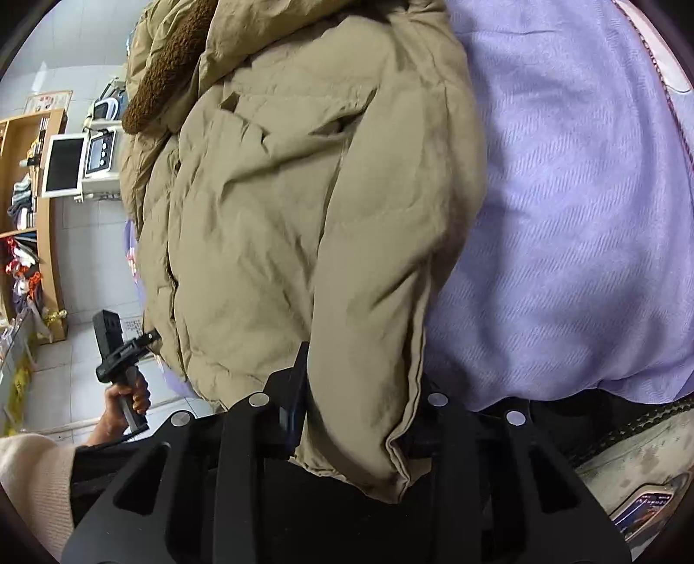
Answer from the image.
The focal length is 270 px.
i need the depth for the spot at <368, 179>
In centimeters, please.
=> The spot at <368, 179> sits about 9.2cm away.
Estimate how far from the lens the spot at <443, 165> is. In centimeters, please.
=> Estimated at 8.2cm.
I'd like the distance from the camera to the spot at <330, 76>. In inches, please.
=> Maybe 4.1in.
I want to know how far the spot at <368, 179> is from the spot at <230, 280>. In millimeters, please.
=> Close to 114mm.
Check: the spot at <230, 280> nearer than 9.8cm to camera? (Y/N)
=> N.
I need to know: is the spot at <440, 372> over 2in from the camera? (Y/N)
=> Y.
